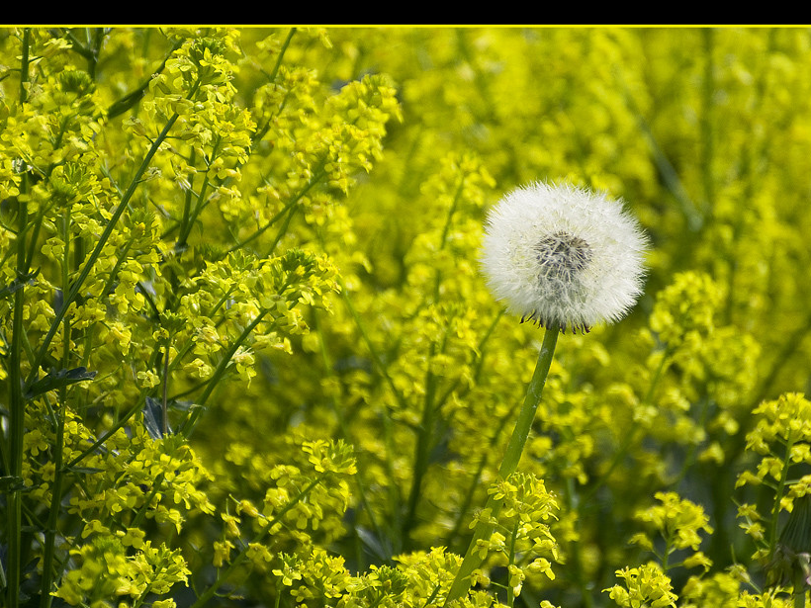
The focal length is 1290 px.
how far away is the thin green stalk @ (17, 385) from the camera in this shot -> ~34.1 cm
What distance is the spot at pixel (58, 108) from the camera at? -> ~34.4 cm
farther from camera: the spot at pixel (359, 140) or the dandelion stem @ (506, 463)? -> The spot at pixel (359, 140)
